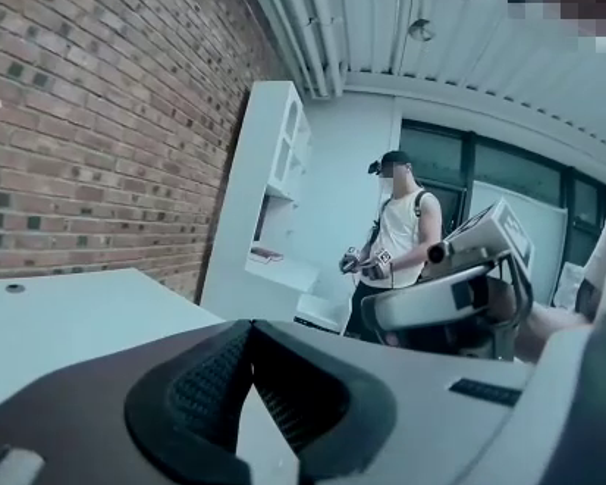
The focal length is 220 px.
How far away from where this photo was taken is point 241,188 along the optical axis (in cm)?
121.4

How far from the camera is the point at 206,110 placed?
3.073 ft

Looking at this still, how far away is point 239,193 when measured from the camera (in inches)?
47.85

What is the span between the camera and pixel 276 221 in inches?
75.47

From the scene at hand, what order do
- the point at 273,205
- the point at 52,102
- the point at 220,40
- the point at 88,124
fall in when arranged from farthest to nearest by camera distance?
1. the point at 273,205
2. the point at 220,40
3. the point at 88,124
4. the point at 52,102

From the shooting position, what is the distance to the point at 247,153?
1199 millimetres

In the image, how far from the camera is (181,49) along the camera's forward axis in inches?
25.31

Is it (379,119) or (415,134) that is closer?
(379,119)

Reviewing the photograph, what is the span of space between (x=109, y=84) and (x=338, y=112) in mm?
2331

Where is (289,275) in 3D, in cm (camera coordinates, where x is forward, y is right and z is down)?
(141.2, -7.9, 20.9)

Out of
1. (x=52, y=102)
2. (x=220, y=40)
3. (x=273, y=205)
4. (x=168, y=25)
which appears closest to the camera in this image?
(x=52, y=102)

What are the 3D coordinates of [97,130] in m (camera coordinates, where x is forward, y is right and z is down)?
(0.459, -0.650, -0.355)

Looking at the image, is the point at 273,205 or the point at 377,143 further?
the point at 377,143

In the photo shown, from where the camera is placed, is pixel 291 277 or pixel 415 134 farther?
pixel 415 134

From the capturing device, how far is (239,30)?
946 millimetres

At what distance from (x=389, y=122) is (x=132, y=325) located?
107.79 inches

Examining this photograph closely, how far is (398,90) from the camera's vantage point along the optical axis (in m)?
2.13

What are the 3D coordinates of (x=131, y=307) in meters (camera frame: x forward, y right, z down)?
(0.521, -0.486, 0.212)

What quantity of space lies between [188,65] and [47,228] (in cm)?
89.8

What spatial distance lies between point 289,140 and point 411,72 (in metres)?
1.90

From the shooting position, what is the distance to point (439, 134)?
96.48 inches

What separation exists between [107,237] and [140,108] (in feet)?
1.71

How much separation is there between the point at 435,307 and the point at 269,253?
1.64 meters
